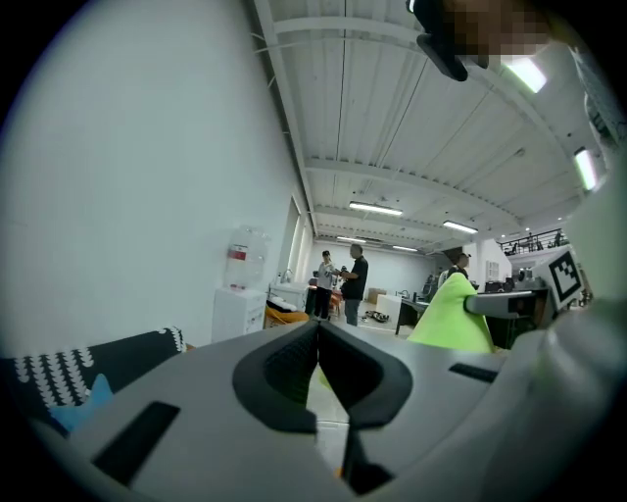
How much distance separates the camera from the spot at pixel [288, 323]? About 1.42 metres.
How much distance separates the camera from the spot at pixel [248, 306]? About 0.89 metres.
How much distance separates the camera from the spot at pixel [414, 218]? About 3.62 metres.
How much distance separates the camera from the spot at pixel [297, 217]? About 3.65 metres.
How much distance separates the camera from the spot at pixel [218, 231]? About 0.90 metres.
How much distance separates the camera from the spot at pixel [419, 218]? About 3.54 metres.
